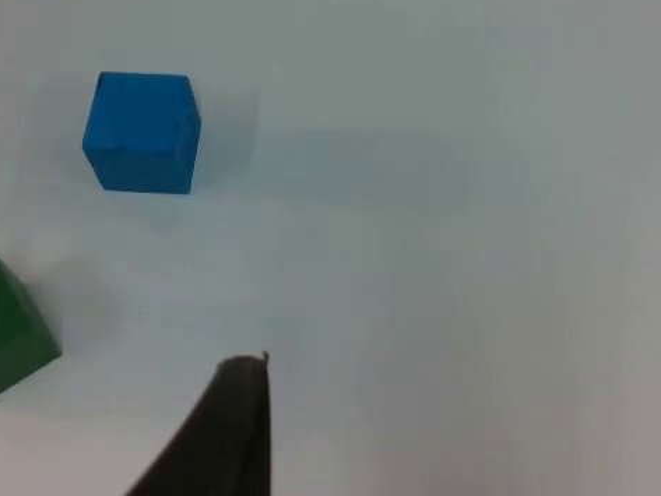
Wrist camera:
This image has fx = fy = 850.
If the wrist turned the camera away from the blue cube at x=143, y=132, would it be turning right or left?
Answer:
right
Suppose the blue cube at x=143, y=132 gets flicked horizontally so it crosses the whole picture before leaving. Does it go right or left?
Answer:
right
